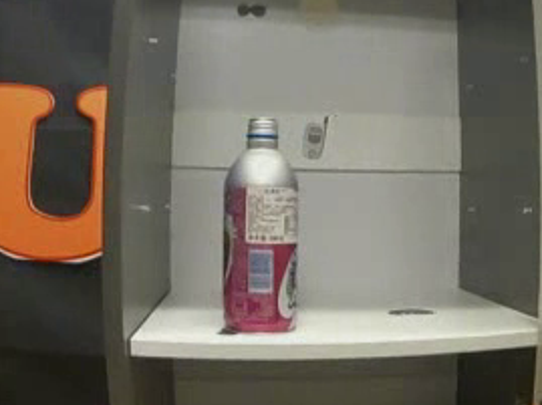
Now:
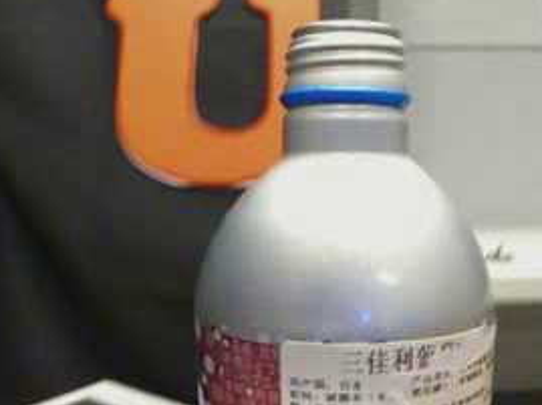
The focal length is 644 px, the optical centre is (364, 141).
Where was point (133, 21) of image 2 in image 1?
out of view
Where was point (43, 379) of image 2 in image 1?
out of view
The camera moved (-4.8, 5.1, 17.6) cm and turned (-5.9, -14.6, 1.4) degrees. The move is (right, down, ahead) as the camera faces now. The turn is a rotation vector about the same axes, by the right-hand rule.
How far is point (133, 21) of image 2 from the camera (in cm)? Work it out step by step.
Match in image 1: out of view, so can't triangulate
Depth by eye ≈ 75.1 cm
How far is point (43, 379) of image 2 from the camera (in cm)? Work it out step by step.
Match in image 1: out of view, so can't triangulate
Depth by eye ≈ 75.4 cm
